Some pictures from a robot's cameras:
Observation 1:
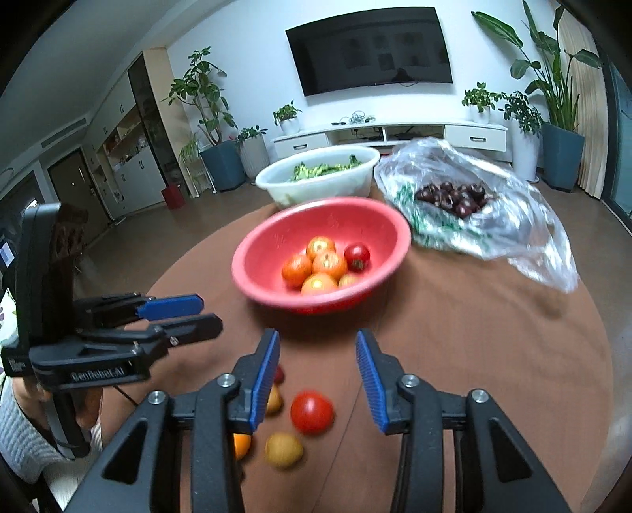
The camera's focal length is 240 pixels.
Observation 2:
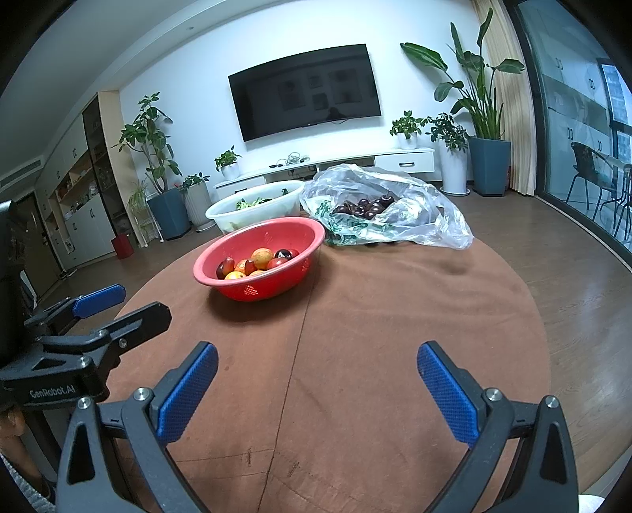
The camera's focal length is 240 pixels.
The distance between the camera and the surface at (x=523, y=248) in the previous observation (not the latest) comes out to 19 centimetres.
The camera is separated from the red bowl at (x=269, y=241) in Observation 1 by 30 centimetres.
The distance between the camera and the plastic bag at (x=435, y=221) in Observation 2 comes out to 33 centimetres.
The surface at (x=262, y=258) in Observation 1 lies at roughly 28 centimetres from the camera.
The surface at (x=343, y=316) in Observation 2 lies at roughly 25 centimetres from the camera.
